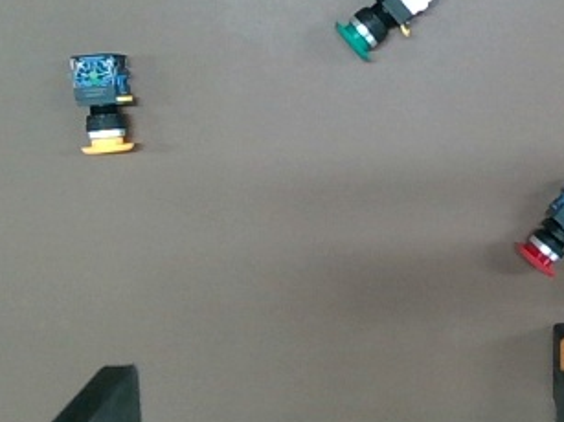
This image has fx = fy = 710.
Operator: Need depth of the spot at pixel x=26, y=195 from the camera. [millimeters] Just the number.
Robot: 637
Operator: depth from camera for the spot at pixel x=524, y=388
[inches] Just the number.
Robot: 23.7
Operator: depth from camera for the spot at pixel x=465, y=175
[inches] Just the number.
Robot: 22.3
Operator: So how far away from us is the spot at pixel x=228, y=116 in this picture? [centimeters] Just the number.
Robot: 59.1
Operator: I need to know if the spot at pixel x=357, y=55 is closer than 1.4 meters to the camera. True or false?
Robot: True
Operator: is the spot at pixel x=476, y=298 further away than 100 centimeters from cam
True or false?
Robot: False
